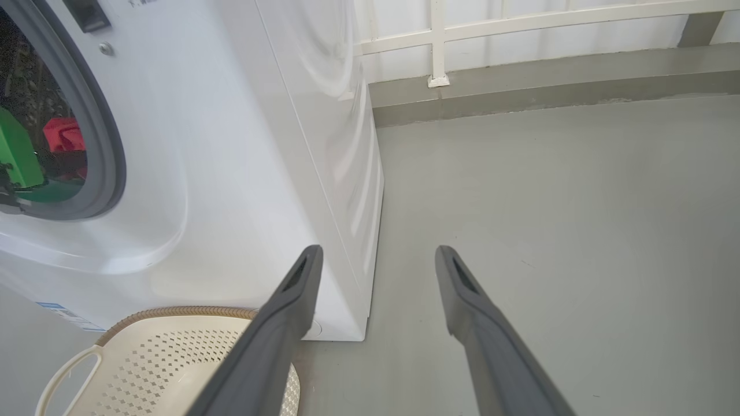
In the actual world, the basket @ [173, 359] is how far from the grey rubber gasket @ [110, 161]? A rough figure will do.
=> Estimated: 36 cm.
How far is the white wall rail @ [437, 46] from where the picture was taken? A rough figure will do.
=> Roughly 94 cm.
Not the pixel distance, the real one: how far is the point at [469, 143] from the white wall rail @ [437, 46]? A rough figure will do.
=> Straight line: 38 cm.
